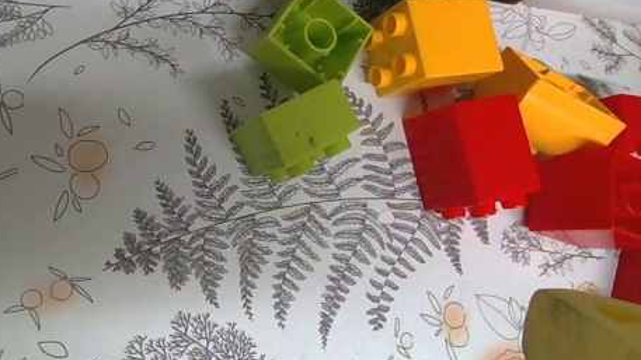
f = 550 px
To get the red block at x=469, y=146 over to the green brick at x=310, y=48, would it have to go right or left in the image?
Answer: Left
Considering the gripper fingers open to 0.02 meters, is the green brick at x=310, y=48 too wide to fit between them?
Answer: Yes
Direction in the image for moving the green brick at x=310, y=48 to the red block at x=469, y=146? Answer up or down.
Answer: Down
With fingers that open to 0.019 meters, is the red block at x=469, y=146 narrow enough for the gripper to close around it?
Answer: No
